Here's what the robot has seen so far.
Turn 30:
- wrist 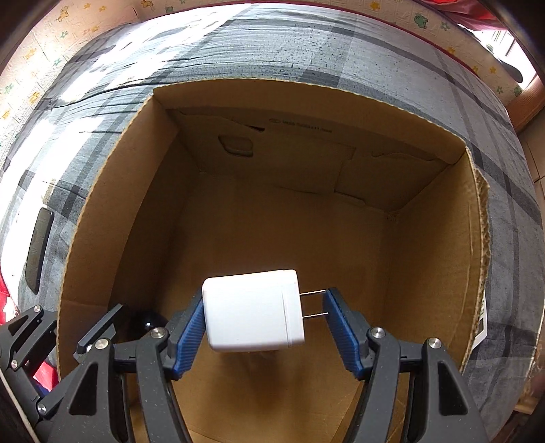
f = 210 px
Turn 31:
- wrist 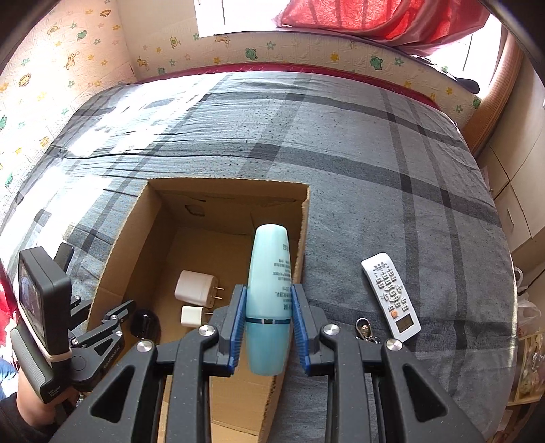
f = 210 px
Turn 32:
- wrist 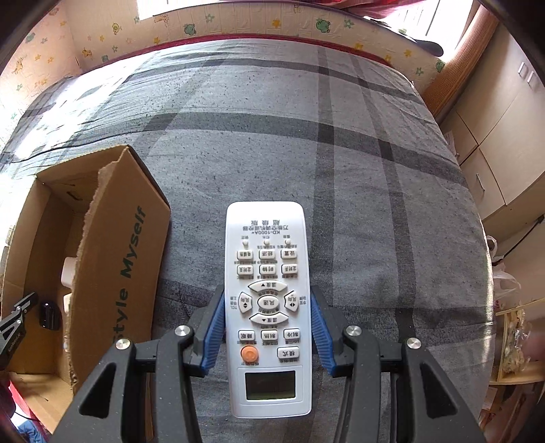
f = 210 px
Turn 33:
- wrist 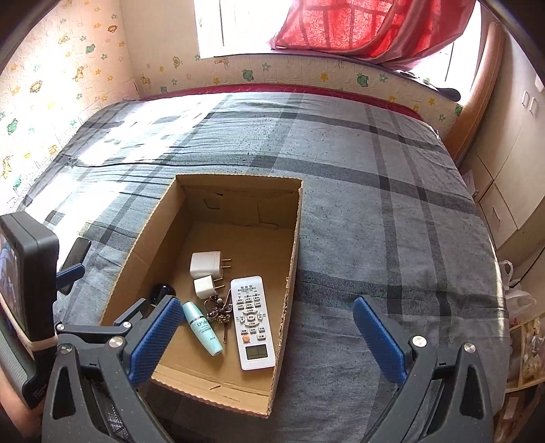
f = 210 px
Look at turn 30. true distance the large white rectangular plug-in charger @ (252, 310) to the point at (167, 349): 44mm
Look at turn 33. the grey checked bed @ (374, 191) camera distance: 440mm
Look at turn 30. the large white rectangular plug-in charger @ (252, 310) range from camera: 97mm
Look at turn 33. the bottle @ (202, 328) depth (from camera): 262mm
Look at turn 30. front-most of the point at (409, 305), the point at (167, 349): the point at (167, 349)
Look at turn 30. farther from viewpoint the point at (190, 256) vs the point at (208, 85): the point at (190, 256)
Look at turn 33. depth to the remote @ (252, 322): 268mm
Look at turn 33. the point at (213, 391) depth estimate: 200mm
